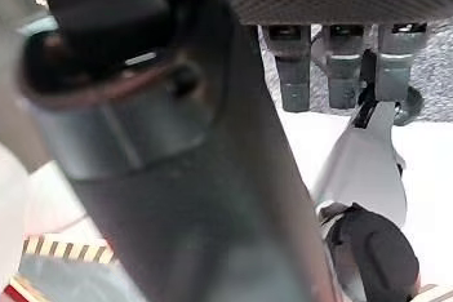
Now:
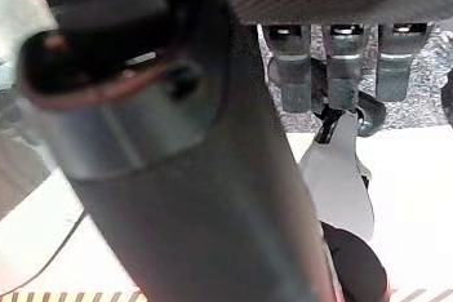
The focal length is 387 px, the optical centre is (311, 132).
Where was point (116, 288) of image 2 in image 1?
hidden
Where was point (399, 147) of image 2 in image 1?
[430, 141]
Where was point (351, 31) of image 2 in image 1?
on the gripper
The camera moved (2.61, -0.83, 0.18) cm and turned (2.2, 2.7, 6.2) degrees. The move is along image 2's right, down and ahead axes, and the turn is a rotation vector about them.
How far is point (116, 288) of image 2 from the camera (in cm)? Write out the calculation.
Same point in image 1: hidden, so can't triangulate
Estimated depth: about 107.7 cm
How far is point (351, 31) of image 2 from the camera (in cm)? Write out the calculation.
Same point in image 1: it moves with the camera, so can't triangulate
Estimated depth: about 13.1 cm
